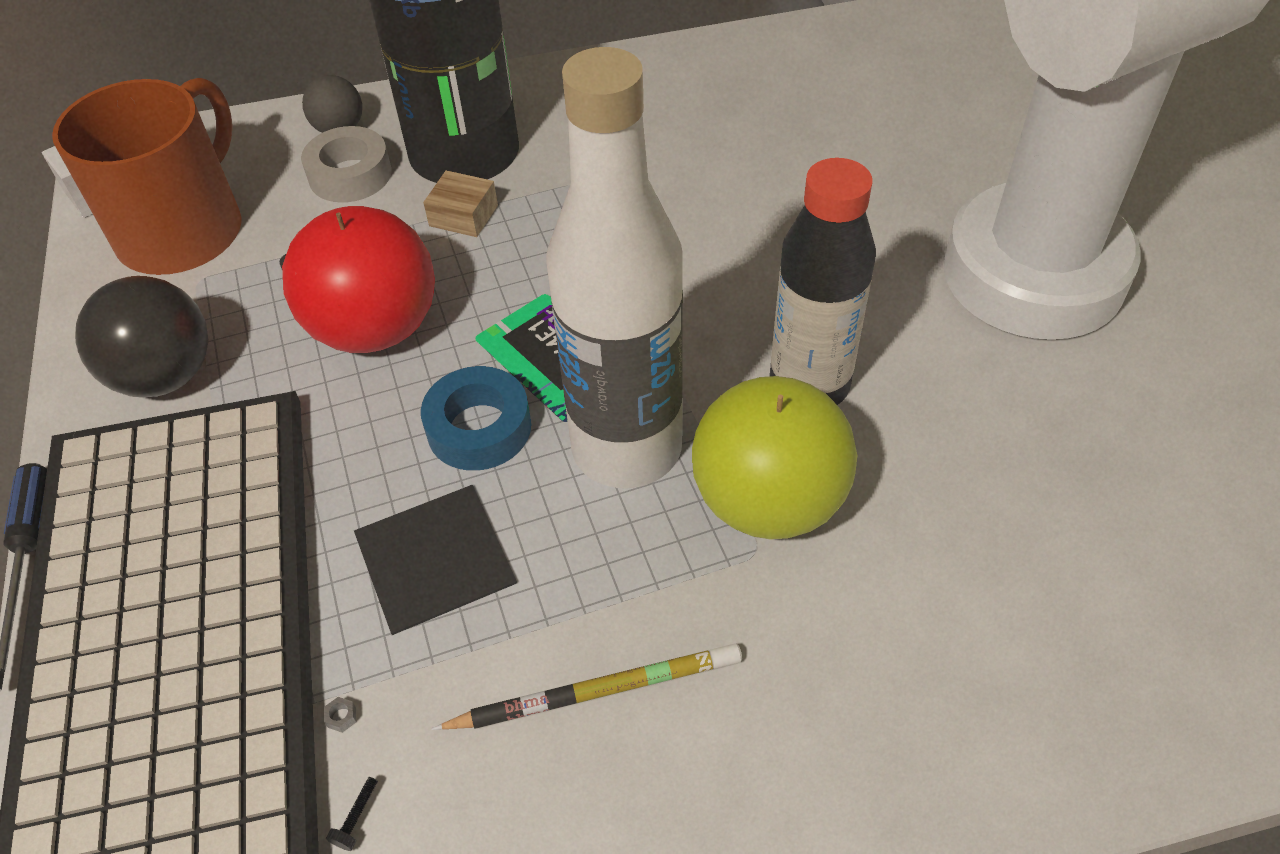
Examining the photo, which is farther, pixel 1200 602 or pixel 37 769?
pixel 1200 602

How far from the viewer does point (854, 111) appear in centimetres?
75.9

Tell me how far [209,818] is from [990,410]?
0.432 metres

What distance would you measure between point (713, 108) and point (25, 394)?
1.265 metres

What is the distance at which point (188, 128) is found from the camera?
0.631 m

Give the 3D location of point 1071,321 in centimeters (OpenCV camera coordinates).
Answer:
(24.1, -5.9, 60.8)

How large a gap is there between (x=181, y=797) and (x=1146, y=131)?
21.49 inches

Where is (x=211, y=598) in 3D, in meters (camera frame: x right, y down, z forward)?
(-0.204, 0.081, 0.518)

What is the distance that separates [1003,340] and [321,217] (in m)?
0.390

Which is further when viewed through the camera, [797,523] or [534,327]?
[534,327]

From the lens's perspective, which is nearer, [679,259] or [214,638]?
[679,259]

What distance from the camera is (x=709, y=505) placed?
52.8cm

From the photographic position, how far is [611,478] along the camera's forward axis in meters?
0.564

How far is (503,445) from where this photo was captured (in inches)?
22.49

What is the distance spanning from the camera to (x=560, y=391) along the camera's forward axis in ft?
2.002

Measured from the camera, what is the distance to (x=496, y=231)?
0.694 meters

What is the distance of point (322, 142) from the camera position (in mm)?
725
